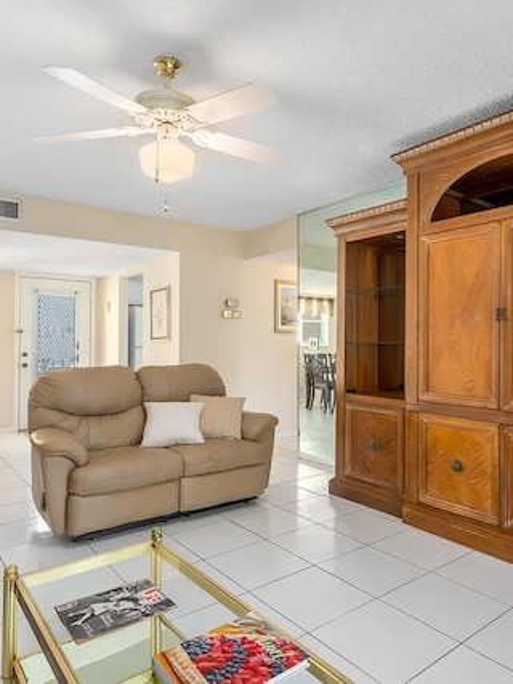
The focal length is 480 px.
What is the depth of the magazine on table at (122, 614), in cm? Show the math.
Edges: (64, 627), (161, 591)
Real span ≈ 33.3 cm
Span in the image = √((161 - 64)² + (627 - 591)²) = 103 px
Distance from the camera = focal length × real span / span in the image = 480 × 33.3 / 103 = 155.2 cm
